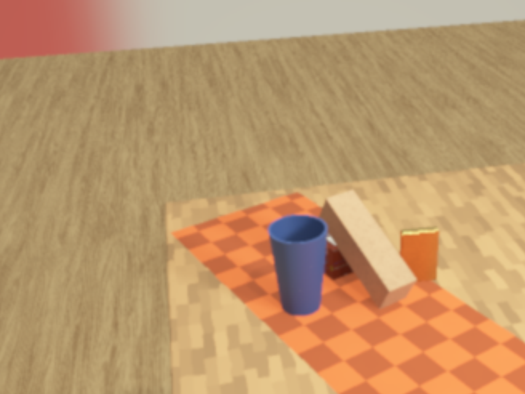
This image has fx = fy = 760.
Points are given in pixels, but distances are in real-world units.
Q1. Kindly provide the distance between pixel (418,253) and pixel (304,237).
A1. 15 cm

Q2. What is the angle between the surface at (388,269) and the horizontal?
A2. 28 deg

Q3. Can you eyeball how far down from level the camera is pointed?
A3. 27 deg

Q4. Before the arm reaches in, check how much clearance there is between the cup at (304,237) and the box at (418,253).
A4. 10 cm

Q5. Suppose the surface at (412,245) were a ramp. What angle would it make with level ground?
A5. 90 deg

